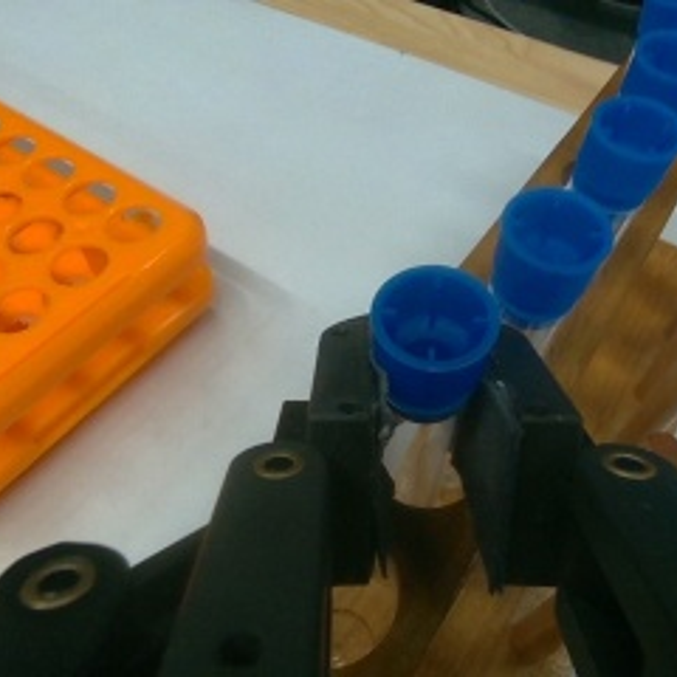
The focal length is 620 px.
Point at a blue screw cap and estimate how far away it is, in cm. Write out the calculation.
Position in the image: (554, 227)
Opposite edges: (504, 311), (579, 195)
Span in the image = sqrt((579 - 504)^2 + (311 - 195)^2) = 138 px
Actual span ≈ 1.7 cm
Depth = focal length * actual span / span in the image = 620 * 1.7 / 138 = 7.6 cm
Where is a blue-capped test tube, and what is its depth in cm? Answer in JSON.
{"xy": [435, 311], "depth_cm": 8.7}
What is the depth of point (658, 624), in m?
0.05
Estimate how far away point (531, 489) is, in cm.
7.6
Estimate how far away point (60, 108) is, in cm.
32.5
